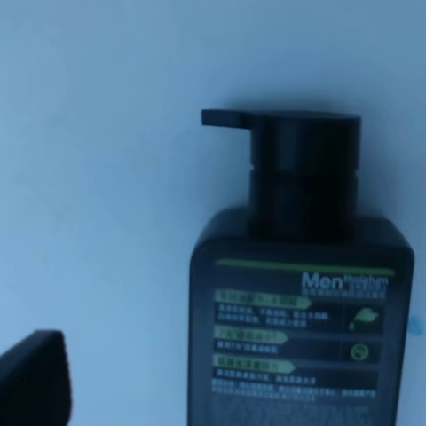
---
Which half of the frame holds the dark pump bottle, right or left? right
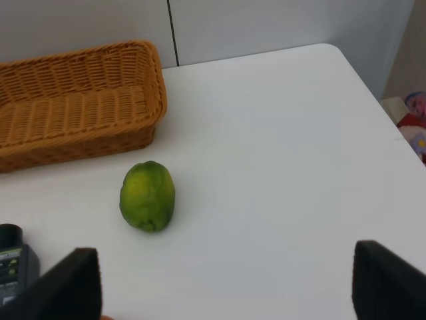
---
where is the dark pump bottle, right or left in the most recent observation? left
